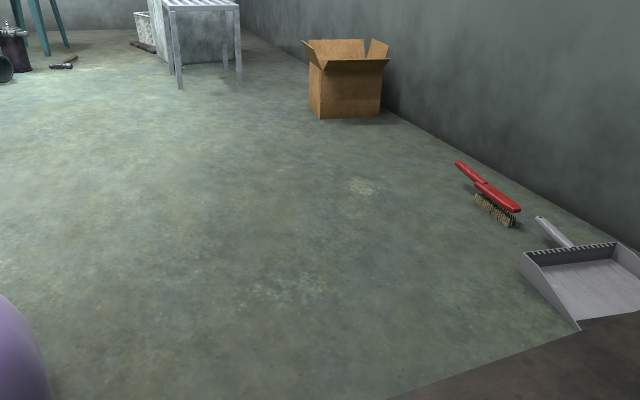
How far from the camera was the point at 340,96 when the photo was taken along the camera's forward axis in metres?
1.893

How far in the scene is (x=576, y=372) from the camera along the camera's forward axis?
1.508ft

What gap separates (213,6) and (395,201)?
1.425m

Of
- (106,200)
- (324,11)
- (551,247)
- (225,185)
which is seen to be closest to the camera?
(551,247)

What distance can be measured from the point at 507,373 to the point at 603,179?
91.0cm

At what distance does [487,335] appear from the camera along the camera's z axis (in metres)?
0.846

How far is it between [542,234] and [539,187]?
0.784ft

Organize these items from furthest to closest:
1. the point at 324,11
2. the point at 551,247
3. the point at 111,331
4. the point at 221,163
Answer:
the point at 324,11 > the point at 221,163 > the point at 551,247 > the point at 111,331

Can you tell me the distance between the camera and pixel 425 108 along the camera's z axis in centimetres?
180.7

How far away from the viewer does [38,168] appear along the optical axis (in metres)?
1.414

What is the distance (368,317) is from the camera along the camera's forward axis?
878mm

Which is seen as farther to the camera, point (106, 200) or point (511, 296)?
point (106, 200)

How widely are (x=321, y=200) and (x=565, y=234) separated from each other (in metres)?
0.631

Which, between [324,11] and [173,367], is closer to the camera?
[173,367]

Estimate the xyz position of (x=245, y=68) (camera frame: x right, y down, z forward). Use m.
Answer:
(-0.435, -0.768, 2.714)

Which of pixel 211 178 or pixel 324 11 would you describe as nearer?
pixel 211 178

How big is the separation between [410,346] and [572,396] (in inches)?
15.61

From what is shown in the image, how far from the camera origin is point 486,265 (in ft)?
3.411

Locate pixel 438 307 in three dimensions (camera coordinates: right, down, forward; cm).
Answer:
(23.2, 21.0, 90.9)

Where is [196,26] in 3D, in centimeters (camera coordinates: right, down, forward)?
(-70.4, -98.9, 264.9)

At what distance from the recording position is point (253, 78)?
2.506m

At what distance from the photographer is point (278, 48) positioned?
10.877ft

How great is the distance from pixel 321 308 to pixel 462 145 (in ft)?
3.221
